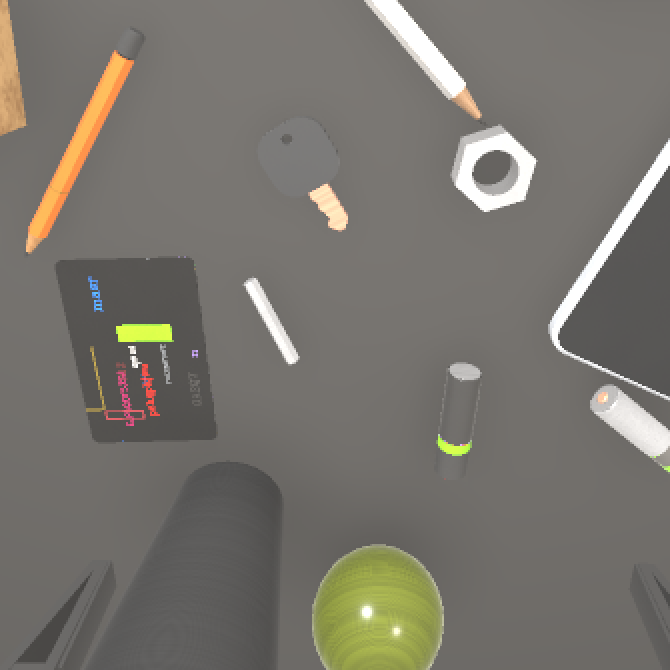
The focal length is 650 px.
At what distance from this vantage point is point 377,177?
0.236m

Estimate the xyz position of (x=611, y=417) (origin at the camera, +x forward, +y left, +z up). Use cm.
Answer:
(26.7, -11.4, -3.3)

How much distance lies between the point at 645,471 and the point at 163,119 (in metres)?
0.255

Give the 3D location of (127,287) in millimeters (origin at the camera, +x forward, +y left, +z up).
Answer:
(263, 82, 20)

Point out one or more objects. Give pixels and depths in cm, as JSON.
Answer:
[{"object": "nut", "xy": [505, 187], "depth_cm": 22.7}, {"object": "ball", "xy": [377, 621], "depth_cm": 27.8}, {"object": "battery", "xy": [643, 429], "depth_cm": 26.9}, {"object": "cup", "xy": [189, 635], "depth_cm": 22.1}, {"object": "card", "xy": [139, 349], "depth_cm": 27.6}]

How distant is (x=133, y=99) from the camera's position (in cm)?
22.7

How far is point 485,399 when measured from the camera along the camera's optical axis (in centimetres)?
28.2

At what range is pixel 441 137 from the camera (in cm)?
22.7

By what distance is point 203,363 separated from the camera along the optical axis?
0.278 m

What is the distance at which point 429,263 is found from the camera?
0.827 feet

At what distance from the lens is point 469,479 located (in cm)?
30.3

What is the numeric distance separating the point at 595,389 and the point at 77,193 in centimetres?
22.4

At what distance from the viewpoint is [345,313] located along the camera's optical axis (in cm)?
26.5
